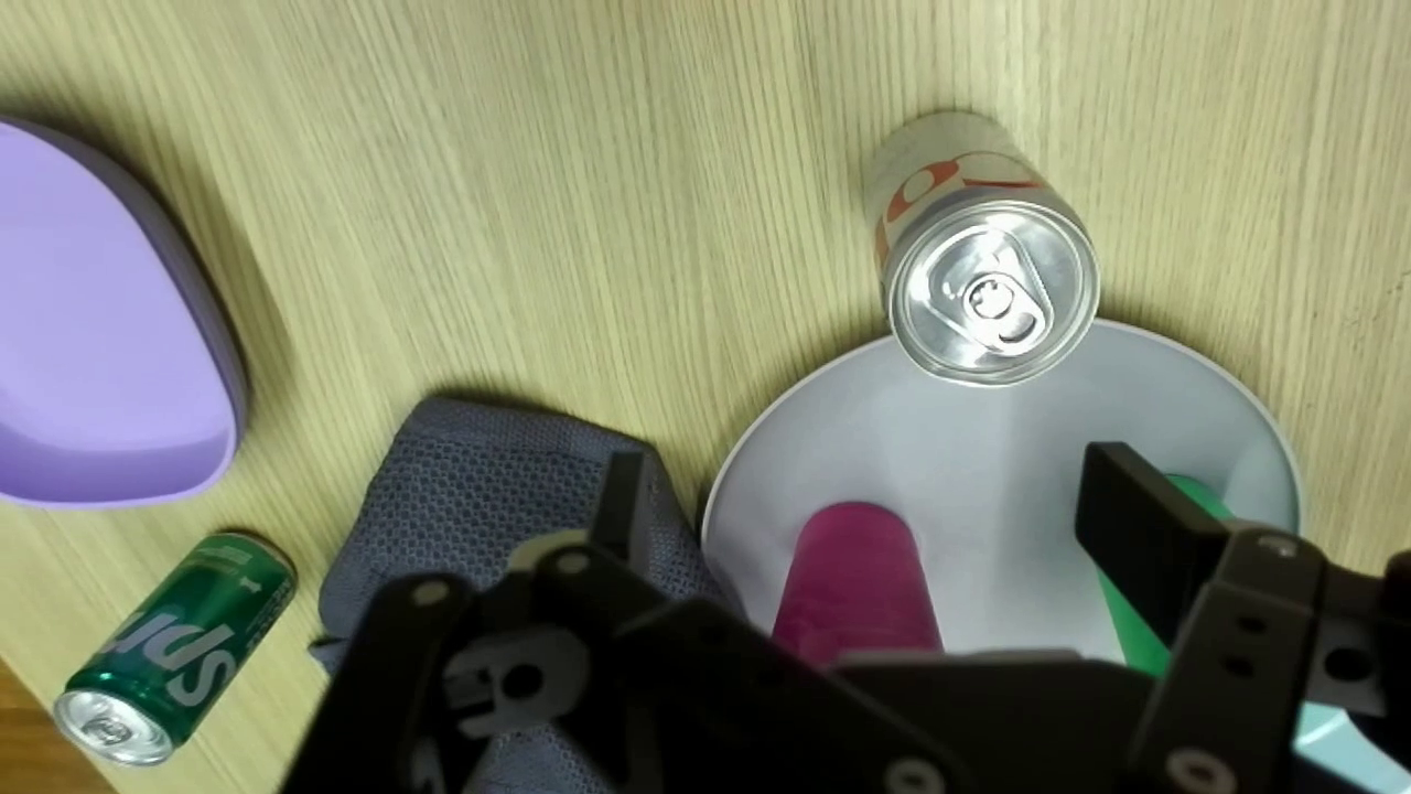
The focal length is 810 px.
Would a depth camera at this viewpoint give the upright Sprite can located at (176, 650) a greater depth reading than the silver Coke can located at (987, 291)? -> Yes.
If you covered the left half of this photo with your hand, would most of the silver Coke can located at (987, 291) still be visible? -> Yes.
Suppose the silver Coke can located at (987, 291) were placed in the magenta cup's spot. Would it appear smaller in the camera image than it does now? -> Yes.
